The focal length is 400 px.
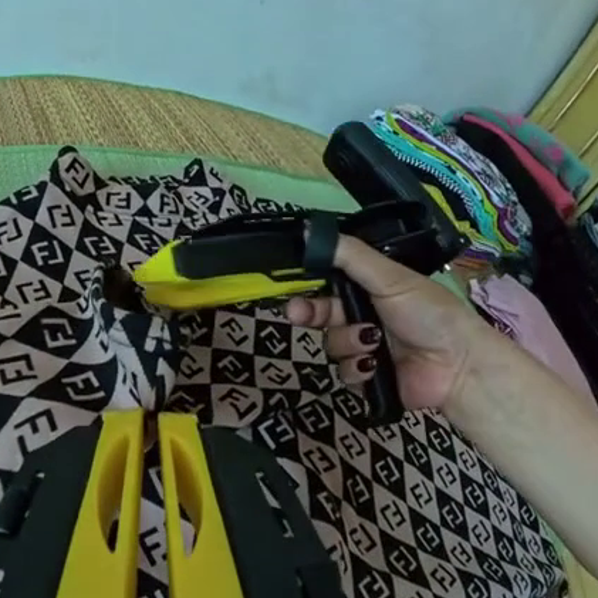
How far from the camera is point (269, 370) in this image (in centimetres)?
37.6

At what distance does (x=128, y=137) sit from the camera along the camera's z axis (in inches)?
22.96

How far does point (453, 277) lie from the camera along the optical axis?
0.941m

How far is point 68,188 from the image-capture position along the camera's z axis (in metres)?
0.358

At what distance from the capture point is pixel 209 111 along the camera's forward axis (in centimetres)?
81.9

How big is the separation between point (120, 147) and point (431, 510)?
24.04 inches

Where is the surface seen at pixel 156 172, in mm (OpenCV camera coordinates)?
(-185, -186, 544)

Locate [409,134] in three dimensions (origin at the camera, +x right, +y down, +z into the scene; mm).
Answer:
(296, -420, 1013)

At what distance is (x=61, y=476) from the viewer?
75mm

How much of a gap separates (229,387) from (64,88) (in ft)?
2.084

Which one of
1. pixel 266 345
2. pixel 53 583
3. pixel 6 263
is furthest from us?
pixel 266 345

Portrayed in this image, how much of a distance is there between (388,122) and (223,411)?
97.5cm

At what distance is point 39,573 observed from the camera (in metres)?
0.049

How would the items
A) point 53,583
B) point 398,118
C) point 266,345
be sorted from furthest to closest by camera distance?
point 398,118, point 266,345, point 53,583

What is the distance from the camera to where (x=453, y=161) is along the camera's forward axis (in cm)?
95.4

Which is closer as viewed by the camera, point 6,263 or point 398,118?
point 6,263

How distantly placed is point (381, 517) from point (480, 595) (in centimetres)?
14.9

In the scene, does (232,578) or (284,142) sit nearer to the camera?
(232,578)

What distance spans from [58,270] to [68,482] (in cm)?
29.6

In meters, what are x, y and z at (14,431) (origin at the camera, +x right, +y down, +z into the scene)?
(-0.165, 0.071, 0.184)

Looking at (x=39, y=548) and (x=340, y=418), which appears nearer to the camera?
(x=39, y=548)

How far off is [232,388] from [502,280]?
3.253 ft

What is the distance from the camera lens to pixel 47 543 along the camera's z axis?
5.6 centimetres
